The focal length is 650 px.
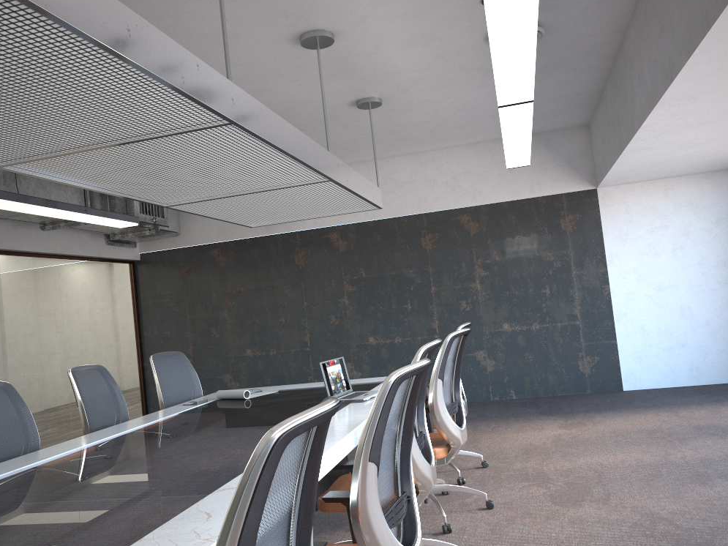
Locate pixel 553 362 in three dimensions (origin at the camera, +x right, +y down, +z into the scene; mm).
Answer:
(2404, 1137, 8222)

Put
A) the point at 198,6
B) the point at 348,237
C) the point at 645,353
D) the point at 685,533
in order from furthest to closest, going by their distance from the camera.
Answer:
the point at 348,237 > the point at 645,353 > the point at 198,6 > the point at 685,533

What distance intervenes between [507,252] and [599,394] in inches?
82.2

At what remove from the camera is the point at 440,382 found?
394cm

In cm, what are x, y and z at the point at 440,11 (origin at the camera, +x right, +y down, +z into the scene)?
(53, -182, 451)

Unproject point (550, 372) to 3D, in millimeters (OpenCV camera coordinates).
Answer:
(2366, 1266, 8221)

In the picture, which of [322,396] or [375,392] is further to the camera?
[322,396]

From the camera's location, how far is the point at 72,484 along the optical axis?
2.77 metres

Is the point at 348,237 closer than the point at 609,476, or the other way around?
the point at 609,476

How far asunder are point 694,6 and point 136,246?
316 inches

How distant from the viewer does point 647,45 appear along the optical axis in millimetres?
4563

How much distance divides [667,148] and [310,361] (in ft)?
17.0

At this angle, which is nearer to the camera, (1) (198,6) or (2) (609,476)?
(1) (198,6)

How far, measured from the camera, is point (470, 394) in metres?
8.45

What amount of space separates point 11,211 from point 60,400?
2635mm

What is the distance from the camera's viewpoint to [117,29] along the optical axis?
85.8 inches

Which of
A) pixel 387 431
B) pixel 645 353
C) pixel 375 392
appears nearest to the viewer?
pixel 387 431

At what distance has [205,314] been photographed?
9393mm

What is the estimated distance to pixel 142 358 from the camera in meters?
9.58

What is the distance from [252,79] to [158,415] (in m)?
2.79

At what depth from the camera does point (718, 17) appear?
10.1 ft

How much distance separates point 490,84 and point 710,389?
4367 millimetres

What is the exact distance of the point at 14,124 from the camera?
9.22 feet
